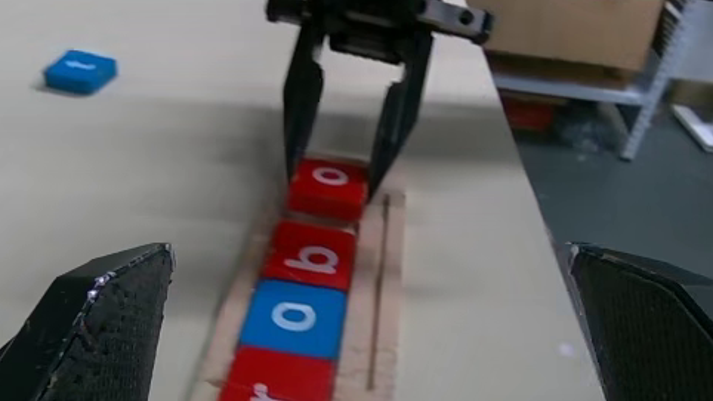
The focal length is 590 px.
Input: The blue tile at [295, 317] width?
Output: Around 3.1 cm.
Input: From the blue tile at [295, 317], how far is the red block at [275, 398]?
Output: Around 3.2 cm.
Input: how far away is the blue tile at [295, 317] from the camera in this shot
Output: Around 19.4 cm.
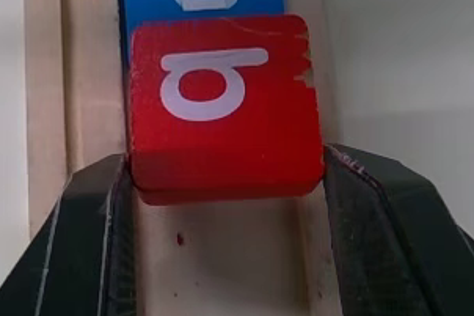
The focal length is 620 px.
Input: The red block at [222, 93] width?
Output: Around 3.0 cm.
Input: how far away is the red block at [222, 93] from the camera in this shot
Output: Around 10.0 cm.
